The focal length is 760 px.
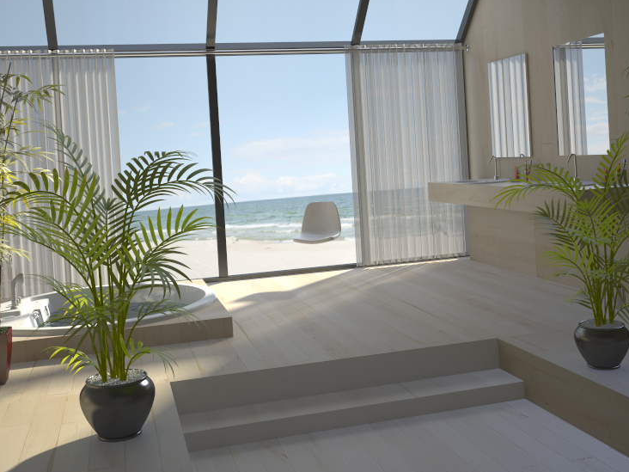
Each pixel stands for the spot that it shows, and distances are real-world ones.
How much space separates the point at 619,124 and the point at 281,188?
12.5 meters

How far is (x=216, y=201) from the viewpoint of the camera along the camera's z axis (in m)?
6.90

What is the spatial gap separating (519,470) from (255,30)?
1491 cm

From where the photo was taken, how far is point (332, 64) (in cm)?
1710

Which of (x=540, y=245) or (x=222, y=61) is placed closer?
(x=540, y=245)

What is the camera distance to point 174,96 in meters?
16.7

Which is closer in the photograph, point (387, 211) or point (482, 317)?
point (482, 317)

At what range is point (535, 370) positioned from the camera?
4.00 meters

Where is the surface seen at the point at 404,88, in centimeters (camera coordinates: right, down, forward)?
(86, -140, 713)

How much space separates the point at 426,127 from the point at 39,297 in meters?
3.74

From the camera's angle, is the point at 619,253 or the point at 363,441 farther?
the point at 619,253

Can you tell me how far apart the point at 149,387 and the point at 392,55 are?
15.7 feet

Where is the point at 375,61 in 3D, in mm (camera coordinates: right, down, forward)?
(580, -1646, 7061)

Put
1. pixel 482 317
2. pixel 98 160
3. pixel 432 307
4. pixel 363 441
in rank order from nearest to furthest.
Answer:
pixel 363 441, pixel 482 317, pixel 432 307, pixel 98 160

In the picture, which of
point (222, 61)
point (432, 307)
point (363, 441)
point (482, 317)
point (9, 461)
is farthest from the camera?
point (222, 61)

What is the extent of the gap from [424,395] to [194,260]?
534 inches

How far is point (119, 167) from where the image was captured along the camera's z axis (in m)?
6.54

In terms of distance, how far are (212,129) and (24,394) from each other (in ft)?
11.3

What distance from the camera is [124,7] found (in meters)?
16.2

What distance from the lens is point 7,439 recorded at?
10.7 ft

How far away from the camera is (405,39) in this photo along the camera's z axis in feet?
55.9

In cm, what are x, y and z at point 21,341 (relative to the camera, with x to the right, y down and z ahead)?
(-169, 60, 450)

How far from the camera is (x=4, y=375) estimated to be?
4059mm
